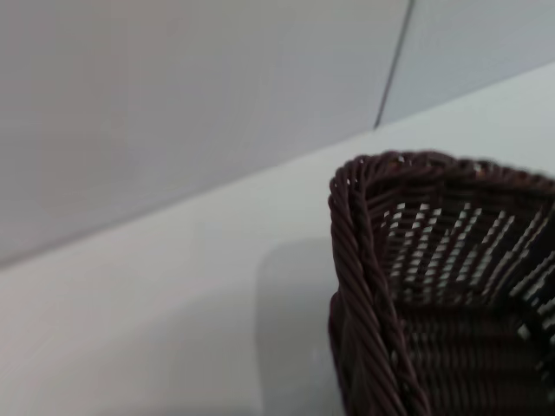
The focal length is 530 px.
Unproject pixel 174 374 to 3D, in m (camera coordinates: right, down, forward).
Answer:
(-0.068, 0.115, 0.371)

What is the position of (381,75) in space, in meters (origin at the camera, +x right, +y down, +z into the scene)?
(0.095, -0.117, 0.462)

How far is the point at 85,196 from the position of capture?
394 mm

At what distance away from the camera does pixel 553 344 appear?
1.232ft

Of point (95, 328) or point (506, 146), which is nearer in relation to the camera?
point (95, 328)

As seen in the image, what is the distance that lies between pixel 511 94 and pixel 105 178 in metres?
0.45

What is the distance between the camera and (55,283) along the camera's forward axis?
0.42m

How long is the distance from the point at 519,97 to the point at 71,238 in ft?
1.61

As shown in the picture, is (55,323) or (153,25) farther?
(55,323)

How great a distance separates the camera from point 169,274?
430 mm

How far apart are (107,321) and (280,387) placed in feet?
0.45

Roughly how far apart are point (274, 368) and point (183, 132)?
186 mm

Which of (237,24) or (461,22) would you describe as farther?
(461,22)

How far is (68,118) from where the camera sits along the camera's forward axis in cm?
33.0

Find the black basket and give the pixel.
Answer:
[408, 287]

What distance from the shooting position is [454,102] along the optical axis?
57.5cm

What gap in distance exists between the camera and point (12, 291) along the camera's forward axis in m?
0.41

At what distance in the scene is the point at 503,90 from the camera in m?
0.60
